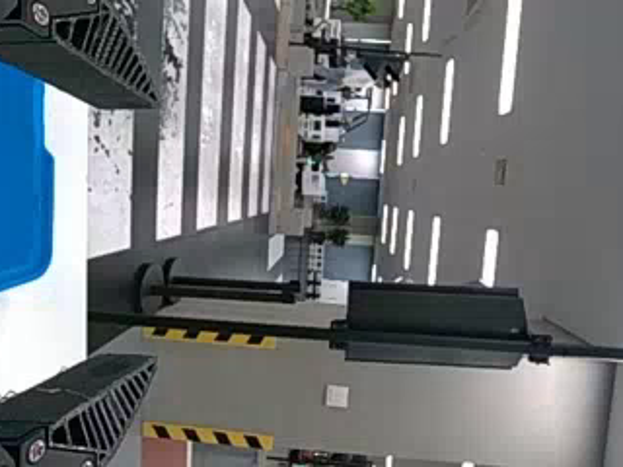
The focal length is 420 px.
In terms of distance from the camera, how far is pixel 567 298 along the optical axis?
2.845m

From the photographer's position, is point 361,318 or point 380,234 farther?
point 380,234

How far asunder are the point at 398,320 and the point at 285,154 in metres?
5.763

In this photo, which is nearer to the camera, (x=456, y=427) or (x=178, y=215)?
(x=456, y=427)

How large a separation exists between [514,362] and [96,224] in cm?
191.0

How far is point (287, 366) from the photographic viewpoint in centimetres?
243.5

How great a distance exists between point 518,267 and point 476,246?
109.7cm

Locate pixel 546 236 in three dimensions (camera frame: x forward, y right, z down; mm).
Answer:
(3186, 1788, 22)

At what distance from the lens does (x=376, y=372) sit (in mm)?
2400

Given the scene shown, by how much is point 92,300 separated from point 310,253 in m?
9.777

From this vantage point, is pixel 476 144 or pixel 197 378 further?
pixel 476 144

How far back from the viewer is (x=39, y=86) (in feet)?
1.252

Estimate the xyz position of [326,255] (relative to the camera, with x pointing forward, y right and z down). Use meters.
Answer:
(11.824, 0.408, 0.627)

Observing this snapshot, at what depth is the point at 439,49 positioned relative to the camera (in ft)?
23.125

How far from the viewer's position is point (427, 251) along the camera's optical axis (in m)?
6.780

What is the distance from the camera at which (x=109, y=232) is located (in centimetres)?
205.4

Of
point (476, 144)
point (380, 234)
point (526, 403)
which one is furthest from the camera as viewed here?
point (380, 234)

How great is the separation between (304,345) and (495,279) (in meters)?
2.496

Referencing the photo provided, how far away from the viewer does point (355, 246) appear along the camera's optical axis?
38.280 feet

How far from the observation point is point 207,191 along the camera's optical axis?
350.9cm

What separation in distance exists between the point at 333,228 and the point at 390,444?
9444 millimetres

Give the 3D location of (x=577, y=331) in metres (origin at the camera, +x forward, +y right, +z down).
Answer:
(2.698, 1.719, 0.638)

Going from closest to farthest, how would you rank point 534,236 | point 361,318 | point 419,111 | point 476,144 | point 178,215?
point 361,318 → point 178,215 → point 534,236 → point 476,144 → point 419,111
